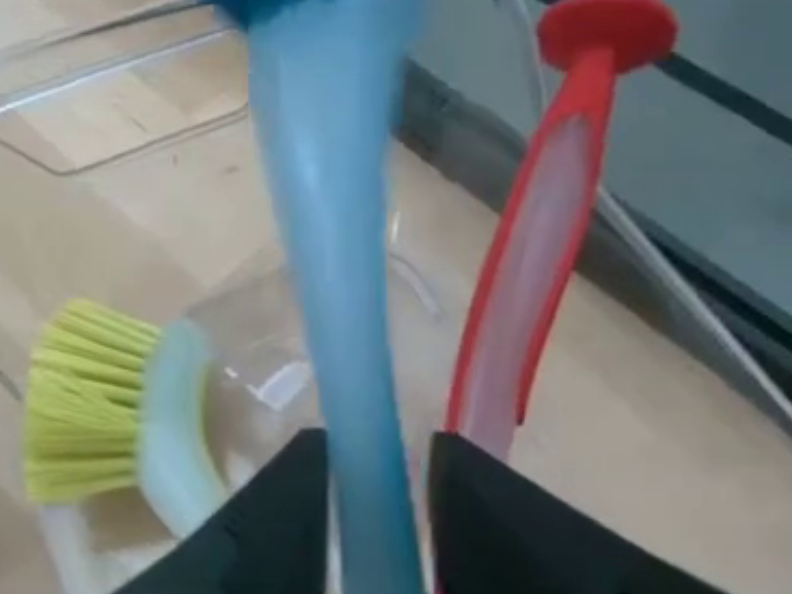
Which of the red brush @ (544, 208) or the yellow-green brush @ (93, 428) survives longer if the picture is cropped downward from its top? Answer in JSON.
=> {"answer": "the yellow-green brush"}
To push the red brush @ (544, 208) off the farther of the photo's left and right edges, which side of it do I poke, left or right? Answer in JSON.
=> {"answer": "right"}
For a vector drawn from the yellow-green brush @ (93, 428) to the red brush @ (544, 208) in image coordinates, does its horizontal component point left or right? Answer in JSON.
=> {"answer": "right"}
